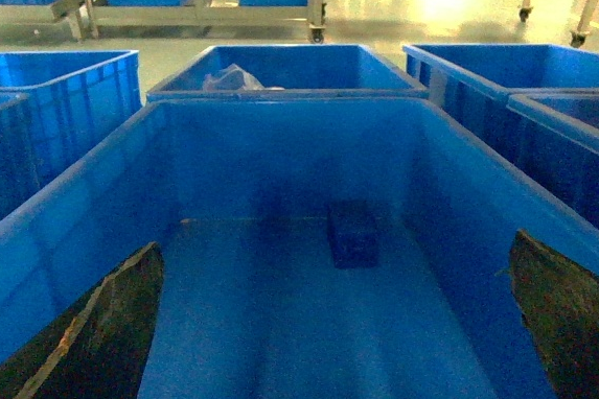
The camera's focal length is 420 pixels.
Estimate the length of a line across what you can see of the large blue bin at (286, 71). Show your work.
Real span ~ 33.7 cm
Edges: (175, 74), (398, 69)
Apparent span = sqrt((398 - 175)**2 + (74 - 69)**2) = 223 px
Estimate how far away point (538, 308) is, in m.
0.089
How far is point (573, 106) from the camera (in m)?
0.490
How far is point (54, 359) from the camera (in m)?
0.068
